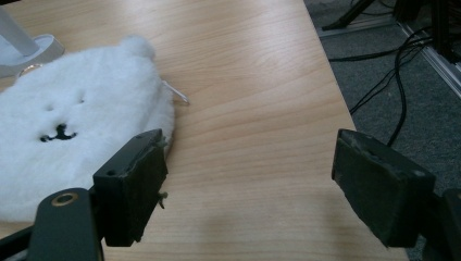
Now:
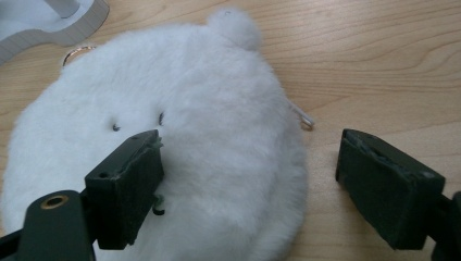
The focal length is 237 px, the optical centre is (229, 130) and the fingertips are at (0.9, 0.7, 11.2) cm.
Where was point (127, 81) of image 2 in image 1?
[64, 80]
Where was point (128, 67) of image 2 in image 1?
[65, 72]
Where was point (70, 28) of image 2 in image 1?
[29, 62]
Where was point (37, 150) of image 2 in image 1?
out of view
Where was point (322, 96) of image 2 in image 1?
[198, 86]
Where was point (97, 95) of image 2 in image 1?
[41, 93]
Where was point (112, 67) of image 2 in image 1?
[54, 73]
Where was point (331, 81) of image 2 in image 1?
[204, 77]
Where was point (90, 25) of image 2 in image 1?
[47, 59]
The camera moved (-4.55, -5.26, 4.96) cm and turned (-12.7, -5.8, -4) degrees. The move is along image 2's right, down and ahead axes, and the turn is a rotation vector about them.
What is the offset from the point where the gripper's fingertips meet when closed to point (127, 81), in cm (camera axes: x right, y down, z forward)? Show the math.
Match in image 1: (64, 80)
Lens distortion: small
With the camera's turn undone = (64, 80) rotated by (12.7, 5.8, 4) degrees = (92, 16)
Disparity in y = 16 − 81 = -65 px
Pixels from centre = 16 − 130 = -114 px
Depth = (focal length × move down − pixels from centre × move ahead) ÷ disparity = (237 × (-5.26) − (-114) × 4.96) ÷ (-65) = (-1246.62 − (-565.44)) ÷ (-65) = -681.18 ÷ (-65) = 10.5 cm
Right of the camera = (x − centre x) × depth ÷ focal length = (127 − 229) × 10.5 ÷ 237 = -4.5 cm
Down from the camera = (y − centre y) × depth ÷ focal length = (81 − 130) × 10.5 ÷ 237 = -2.2 cm
Offset = (right, down, depth) − fingertips = (-4.5, -2.2, 10.5) − (0.9, 0.7, 11.2) = (-5.4, -2.9, -0.7) cm
Would closing now pinch that exact spot? no
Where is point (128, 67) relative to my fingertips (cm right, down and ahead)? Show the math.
Match in image 1: (65, 72)
Lens distortion: small
With the camera's turn undone = (65, 72) rotated by (12.7, 5.8, 4) degrees = (92, 7)
Disparity in y = 7 − 67 = -60 px
Pixels from centre = 7 − 130 = -123 px
Depth = (focal length × move down − pixels from centre × move ahead) ÷ disparity = (237 × (-5.26) − (-123) × 4.96) ÷ (-60) = (-1246.62 − (-610.08)) ÷ (-60) = -636.54 ÷ (-60) = 10.6 cm
Right of the camera = (x − centre x) × depth ÷ focal length = (128 − 229) × 10.6 ÷ 237 = -4.5 cm
Down from the camera = (y − centre y) × depth ÷ focal length = (67 − 130) × 10.6 ÷ 237 = -2.8 cm
Offset = (right, down, depth) − fingertips = (-4.5, -2.8, 10.6) − (0.9, 0.7, 11.2) = (-5.4, -3.5, -0.6) cm
Would closing now pinch that exact spot? no
